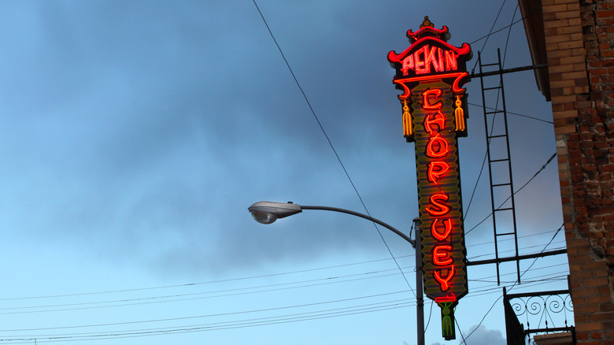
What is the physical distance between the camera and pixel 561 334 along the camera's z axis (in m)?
10.5

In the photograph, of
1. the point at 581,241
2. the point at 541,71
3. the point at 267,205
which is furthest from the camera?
the point at 541,71

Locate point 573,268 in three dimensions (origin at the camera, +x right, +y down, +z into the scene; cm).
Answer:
(315, 113, 798)

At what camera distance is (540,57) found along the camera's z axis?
49.8ft

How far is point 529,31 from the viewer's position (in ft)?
46.2

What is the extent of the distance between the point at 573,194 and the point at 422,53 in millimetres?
8144

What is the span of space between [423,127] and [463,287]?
3.64 meters

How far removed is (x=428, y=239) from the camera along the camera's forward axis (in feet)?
45.4

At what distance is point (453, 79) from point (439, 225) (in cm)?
340

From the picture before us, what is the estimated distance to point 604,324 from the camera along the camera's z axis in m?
7.69

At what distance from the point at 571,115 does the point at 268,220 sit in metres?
6.35

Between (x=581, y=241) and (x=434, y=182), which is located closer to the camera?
(x=581, y=241)

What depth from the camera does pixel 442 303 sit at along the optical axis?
13.4m

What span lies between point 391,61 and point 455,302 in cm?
583

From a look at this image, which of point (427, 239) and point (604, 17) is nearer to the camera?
point (604, 17)

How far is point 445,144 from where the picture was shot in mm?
14539

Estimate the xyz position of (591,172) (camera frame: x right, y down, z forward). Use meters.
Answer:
(3.50, 0.00, 8.31)

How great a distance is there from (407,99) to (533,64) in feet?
9.99

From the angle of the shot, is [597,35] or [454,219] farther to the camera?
[454,219]

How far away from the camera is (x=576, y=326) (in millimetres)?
7738

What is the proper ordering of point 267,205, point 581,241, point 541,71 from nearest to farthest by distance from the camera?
point 581,241
point 267,205
point 541,71

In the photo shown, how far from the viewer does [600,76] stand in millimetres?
8703

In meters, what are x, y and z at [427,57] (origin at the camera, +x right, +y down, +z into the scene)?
(2.81, -2.68, 15.73)
